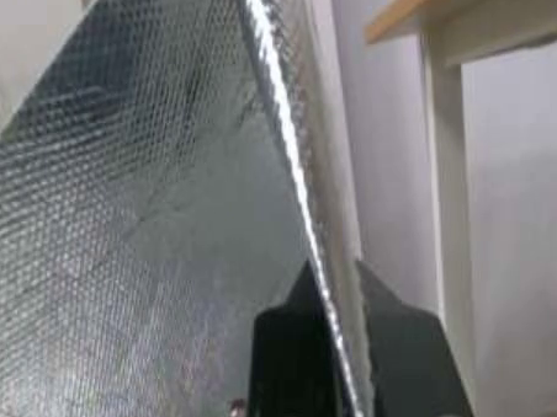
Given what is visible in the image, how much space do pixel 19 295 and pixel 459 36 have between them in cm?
71.5

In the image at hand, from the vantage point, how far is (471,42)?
2.459 ft

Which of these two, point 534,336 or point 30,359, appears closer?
point 30,359

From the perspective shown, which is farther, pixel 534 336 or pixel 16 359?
pixel 534 336

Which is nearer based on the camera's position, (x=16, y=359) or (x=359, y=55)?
(x=16, y=359)

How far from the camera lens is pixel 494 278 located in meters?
1.375

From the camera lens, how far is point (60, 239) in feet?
0.511

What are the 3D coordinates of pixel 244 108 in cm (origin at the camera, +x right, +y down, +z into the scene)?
(-0.8, -1.9, 15.6)

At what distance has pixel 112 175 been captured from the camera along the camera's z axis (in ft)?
0.512

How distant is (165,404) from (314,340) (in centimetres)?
7.2

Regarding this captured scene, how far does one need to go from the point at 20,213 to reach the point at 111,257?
0.079 ft

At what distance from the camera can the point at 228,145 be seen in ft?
0.520

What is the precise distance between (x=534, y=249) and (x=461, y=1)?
0.868m

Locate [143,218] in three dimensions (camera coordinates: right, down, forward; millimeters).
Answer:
(-36, 2, 161)

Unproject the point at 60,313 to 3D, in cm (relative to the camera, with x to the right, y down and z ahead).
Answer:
(-5.8, 2.1, 15.9)

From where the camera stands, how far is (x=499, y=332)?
138.5 centimetres

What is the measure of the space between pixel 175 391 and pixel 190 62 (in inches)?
2.68

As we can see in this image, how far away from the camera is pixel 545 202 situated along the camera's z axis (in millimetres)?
1372

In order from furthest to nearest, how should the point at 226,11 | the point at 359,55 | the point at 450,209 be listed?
1. the point at 359,55
2. the point at 450,209
3. the point at 226,11

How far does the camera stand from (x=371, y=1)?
1.309m

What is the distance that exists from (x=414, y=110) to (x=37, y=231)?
4.087 ft

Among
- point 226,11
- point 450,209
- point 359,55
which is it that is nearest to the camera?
point 226,11

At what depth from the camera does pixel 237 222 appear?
16.3cm
